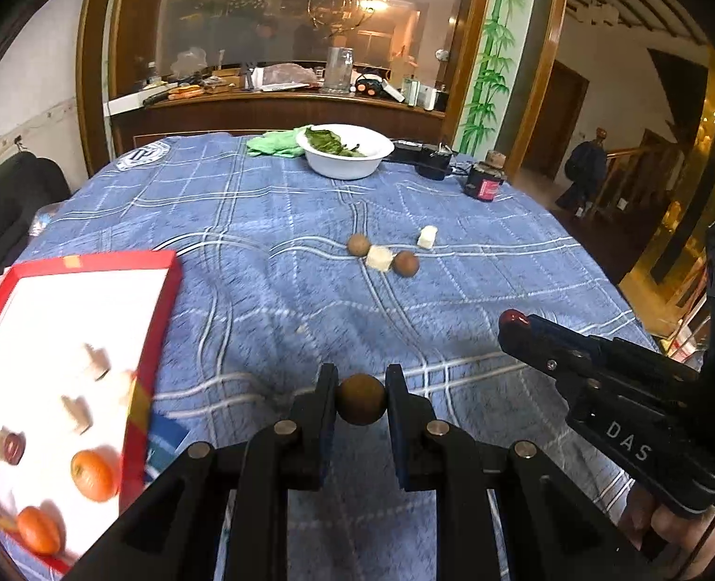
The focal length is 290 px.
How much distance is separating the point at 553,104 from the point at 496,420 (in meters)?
4.20

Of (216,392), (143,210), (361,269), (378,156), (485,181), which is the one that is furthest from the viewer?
(485,181)

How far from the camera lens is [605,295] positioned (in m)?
0.28

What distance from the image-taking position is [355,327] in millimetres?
187

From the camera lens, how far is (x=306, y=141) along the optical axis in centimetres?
37.1

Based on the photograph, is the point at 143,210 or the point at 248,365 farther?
the point at 143,210

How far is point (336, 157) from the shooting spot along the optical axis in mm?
342

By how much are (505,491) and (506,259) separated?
29.9 centimetres

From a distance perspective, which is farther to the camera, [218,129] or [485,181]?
[218,129]

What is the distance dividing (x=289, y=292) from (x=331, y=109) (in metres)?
0.64

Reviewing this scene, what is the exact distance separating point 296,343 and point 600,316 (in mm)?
338

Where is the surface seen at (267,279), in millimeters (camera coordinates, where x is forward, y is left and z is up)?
(200, 64, 8)

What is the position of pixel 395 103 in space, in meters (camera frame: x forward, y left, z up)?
(0.645, -0.097, 0.494)

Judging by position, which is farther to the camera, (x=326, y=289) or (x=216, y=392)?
(x=326, y=289)

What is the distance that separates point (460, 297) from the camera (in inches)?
9.68

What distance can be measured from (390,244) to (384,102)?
57.2 centimetres

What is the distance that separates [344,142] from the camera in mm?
423

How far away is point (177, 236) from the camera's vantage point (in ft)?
0.70

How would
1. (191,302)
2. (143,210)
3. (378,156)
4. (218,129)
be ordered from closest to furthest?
1. (191,302)
2. (143,210)
3. (378,156)
4. (218,129)

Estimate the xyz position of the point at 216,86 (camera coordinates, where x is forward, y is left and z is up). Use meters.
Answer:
(0.622, 0.416, 0.602)

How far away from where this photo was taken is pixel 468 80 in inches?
23.08

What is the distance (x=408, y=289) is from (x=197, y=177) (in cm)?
34.2

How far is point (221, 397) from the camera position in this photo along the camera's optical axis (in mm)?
137
